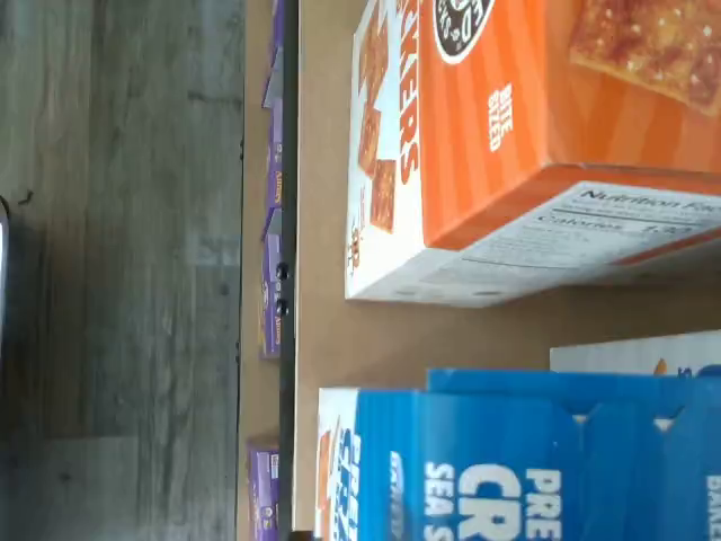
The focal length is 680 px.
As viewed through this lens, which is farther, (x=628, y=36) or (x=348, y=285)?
(x=348, y=285)

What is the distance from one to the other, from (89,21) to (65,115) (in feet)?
0.517

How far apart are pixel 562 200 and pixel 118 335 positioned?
935mm

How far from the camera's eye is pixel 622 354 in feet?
0.951

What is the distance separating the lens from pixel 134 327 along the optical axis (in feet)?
3.271

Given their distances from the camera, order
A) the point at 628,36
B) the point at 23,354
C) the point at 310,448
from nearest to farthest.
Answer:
the point at 628,36 < the point at 310,448 < the point at 23,354

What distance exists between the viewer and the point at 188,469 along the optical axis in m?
0.980

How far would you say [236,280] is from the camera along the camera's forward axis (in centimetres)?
104.1

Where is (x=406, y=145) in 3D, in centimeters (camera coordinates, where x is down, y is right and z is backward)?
(-4.7, 1.2, -23.1)

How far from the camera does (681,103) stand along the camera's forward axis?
13.7cm

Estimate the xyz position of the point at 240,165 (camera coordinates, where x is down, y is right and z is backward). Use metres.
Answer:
(-0.186, -0.205, -1.074)

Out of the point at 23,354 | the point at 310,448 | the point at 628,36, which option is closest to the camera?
the point at 628,36

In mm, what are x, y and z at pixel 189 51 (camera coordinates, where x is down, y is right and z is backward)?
(-368, -287, -1086)

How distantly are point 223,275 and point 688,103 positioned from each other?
3.104ft

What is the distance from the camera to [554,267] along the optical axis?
22.8cm

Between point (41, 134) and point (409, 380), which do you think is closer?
point (409, 380)

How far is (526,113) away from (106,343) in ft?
3.106

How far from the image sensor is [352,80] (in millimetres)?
350

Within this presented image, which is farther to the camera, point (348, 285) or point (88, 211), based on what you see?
point (88, 211)

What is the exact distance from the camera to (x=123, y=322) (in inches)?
39.16

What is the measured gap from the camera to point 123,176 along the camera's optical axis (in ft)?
3.380

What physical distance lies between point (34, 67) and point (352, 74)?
866 mm

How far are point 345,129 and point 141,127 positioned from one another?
792 mm
